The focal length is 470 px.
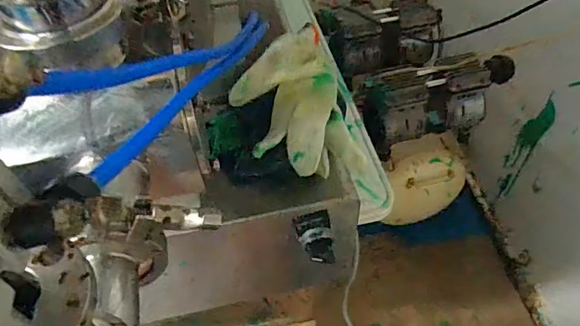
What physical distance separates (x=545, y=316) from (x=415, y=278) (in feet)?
1.057

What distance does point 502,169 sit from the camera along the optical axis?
127.7 cm

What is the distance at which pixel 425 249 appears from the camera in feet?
4.414

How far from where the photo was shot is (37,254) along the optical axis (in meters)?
0.140

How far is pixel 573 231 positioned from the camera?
1080 millimetres

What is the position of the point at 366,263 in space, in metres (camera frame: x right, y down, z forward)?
(0.216, 0.285, 1.323)

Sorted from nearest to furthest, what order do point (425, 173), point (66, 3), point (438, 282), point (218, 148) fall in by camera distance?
point (66, 3) → point (218, 148) → point (425, 173) → point (438, 282)

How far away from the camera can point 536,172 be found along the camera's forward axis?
115.9 cm

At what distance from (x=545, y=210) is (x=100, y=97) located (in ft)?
3.863

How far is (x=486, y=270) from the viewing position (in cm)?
127.9

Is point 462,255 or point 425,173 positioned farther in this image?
point 462,255

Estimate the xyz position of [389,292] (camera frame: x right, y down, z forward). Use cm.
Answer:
(27.0, 35.2, 126.9)

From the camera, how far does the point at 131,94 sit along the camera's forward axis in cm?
24.2

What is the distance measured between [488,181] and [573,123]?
35.6 cm

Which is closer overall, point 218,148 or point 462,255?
point 218,148

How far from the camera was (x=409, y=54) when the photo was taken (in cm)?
122.7

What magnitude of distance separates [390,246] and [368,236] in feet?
0.229

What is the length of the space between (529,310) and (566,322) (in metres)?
0.103

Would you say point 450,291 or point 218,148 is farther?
point 450,291

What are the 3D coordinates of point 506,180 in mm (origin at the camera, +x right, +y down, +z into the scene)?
(589, 48, 1273)

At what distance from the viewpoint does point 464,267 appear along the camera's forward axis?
1.290 metres

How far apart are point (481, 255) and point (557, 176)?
1.058 ft

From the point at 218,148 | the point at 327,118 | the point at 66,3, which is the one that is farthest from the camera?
the point at 218,148
